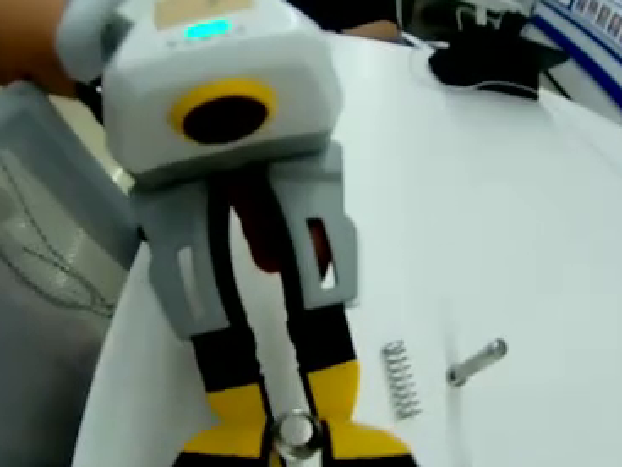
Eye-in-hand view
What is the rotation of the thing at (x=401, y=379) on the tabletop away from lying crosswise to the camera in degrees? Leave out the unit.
81
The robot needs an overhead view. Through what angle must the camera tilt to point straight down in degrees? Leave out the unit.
38
